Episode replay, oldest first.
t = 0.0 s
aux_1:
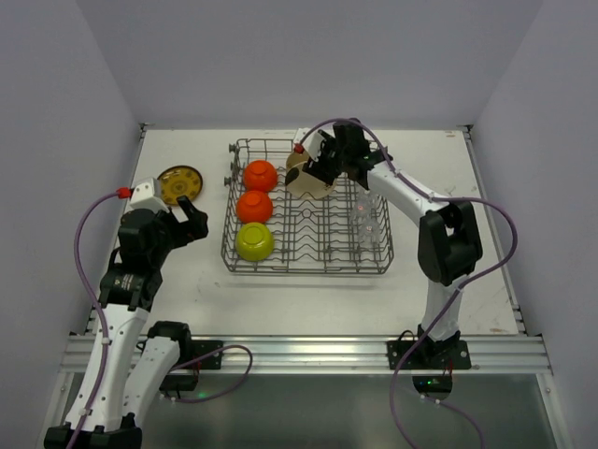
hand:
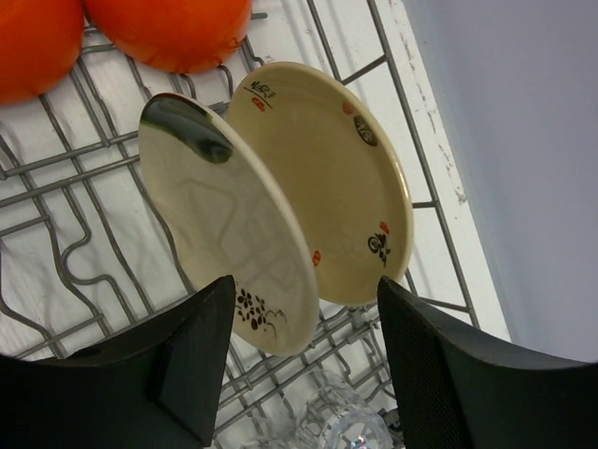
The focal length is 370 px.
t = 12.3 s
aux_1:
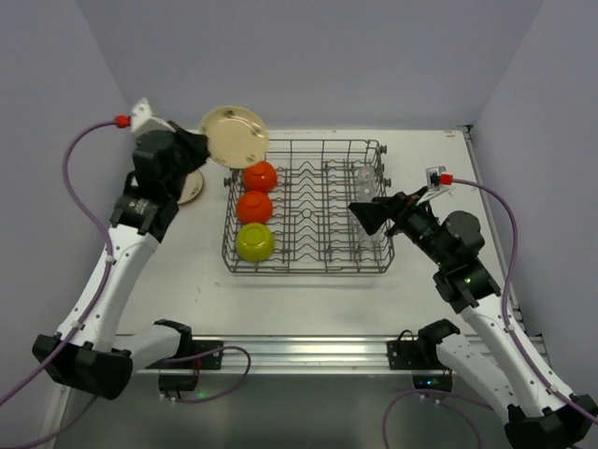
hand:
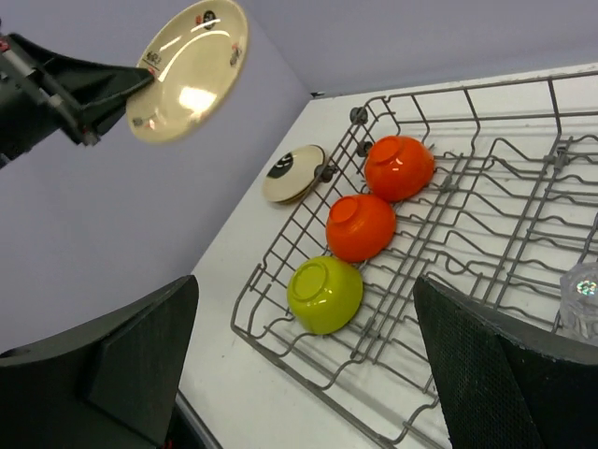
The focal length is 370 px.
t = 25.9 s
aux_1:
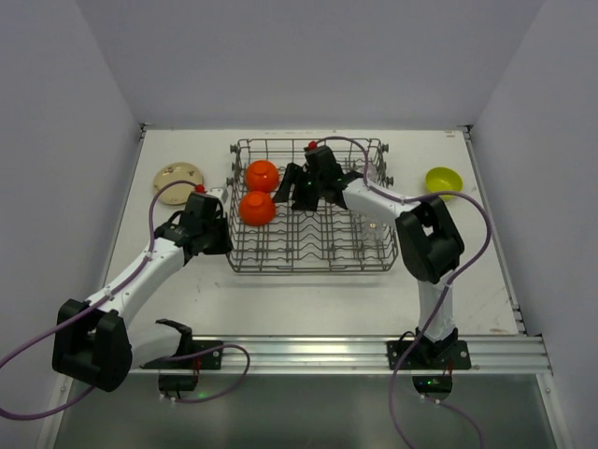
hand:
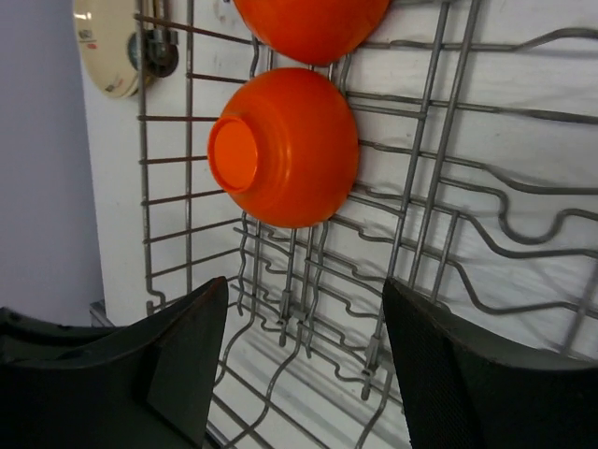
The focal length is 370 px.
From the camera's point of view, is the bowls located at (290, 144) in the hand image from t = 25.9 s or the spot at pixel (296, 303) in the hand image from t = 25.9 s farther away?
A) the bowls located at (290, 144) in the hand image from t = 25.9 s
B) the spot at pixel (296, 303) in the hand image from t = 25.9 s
B) the spot at pixel (296, 303) in the hand image from t = 25.9 s

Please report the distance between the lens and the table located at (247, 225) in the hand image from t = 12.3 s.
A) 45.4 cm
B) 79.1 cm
B) 79.1 cm

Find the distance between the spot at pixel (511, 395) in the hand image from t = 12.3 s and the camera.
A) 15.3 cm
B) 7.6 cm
B) 7.6 cm

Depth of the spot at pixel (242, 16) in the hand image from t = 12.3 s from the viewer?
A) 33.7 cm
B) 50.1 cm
A) 33.7 cm

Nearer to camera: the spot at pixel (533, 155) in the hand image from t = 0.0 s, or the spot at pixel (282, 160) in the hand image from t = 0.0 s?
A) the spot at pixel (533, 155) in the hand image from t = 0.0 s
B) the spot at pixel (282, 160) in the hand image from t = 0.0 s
B) the spot at pixel (282, 160) in the hand image from t = 0.0 s

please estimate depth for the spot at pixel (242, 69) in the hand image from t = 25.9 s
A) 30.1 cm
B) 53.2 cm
A) 30.1 cm

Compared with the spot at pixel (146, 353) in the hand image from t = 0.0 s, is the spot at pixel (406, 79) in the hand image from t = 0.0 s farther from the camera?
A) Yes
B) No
A) Yes

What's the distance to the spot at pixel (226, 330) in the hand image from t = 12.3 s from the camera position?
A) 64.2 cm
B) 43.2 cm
A) 64.2 cm

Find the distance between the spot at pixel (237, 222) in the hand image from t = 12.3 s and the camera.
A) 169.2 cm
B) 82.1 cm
B) 82.1 cm

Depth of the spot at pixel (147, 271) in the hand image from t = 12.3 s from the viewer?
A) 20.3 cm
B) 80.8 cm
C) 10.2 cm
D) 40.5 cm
B) 80.8 cm

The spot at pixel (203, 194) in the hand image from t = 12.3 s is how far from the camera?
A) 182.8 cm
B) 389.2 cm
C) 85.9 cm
C) 85.9 cm

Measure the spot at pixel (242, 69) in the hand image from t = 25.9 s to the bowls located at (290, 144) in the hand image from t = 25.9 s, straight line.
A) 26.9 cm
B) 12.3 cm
B) 12.3 cm

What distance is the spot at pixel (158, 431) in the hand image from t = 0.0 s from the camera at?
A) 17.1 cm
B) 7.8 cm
B) 7.8 cm

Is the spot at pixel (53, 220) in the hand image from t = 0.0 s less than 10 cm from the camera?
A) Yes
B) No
B) No

